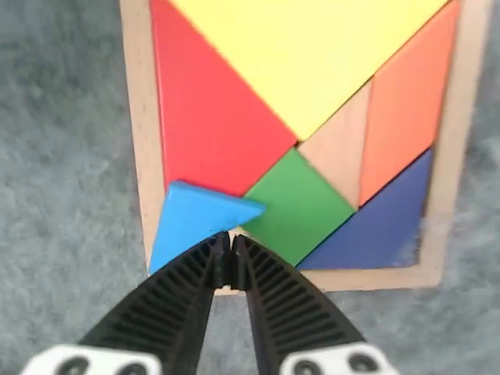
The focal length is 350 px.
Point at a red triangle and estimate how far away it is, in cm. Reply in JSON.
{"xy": [212, 125], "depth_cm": 13.0}
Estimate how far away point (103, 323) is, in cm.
8.4
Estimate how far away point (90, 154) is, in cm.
14.1
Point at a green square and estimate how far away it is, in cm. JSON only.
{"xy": [298, 203], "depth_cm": 13.9}
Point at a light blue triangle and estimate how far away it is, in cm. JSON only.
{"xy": [191, 222], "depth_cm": 13.8}
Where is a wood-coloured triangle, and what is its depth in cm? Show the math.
Location: (336, 148)
Opposite edges: (307, 139), (363, 145)
Size in the image = √((363 − 307)² + (145 − 139)²) = 56 px
Actual size ≈ 2.2 cm
Distance from the camera = focal length × actual size ÷ size in the image = 350 × 2.2 ÷ 56 = 13.8 cm
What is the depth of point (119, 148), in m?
0.141
